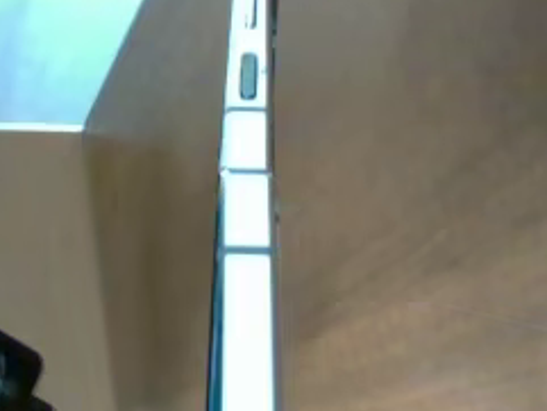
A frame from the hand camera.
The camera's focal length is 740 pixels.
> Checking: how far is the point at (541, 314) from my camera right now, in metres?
Around 0.33 metres.
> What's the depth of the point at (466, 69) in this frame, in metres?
Its depth is about 0.38 metres.
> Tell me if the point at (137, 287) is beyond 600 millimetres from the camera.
Yep
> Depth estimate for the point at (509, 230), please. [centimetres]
Maybe 35 centimetres.
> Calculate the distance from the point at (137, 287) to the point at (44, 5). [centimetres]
About 32 centimetres apart.
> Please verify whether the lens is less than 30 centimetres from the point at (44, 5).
Nope
